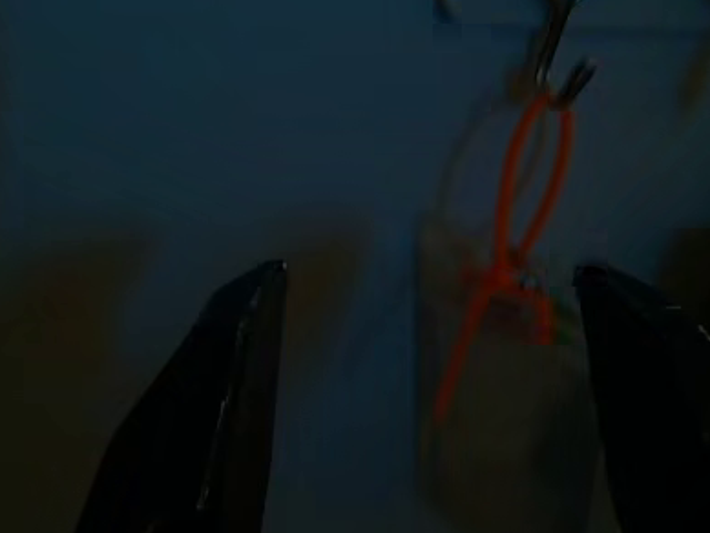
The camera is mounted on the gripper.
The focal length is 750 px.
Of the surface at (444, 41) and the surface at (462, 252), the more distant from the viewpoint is the surface at (462, 252).
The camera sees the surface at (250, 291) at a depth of 0.097 m.
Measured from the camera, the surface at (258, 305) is 0.094 m away.
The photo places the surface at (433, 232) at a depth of 0.178 m.
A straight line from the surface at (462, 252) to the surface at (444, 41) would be 0.053 m long.
